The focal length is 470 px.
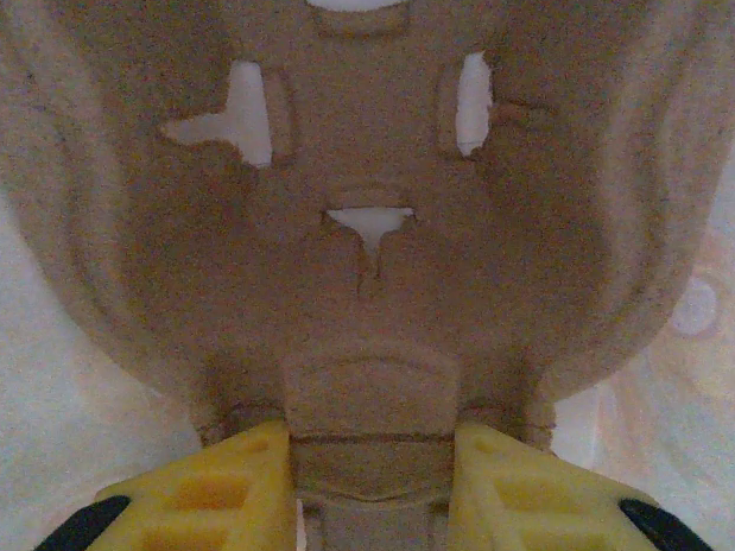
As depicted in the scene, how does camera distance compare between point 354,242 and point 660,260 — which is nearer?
point 660,260

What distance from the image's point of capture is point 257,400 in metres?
0.086

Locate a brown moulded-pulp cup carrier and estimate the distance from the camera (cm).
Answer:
[369, 232], 10.4 cm

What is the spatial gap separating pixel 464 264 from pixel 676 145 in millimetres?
43

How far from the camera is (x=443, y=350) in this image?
0.258ft

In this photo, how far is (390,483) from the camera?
0.084 metres

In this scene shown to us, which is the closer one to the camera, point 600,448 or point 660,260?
point 660,260

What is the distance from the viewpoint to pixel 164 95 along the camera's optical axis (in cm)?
7.6

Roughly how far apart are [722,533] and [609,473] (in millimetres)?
52

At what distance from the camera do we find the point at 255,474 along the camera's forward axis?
0.228 feet

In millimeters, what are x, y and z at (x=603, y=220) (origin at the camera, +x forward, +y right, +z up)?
(70, 35, 8)

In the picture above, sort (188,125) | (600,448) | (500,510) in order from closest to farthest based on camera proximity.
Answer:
(500,510)
(188,125)
(600,448)

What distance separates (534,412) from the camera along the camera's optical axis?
8.1cm

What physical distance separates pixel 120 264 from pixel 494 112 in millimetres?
74

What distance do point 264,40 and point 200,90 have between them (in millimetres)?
17

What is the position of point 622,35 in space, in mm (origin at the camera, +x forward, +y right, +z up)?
(62, 34, 32)

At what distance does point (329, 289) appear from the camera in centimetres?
8.9

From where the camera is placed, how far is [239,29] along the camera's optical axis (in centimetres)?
8.9
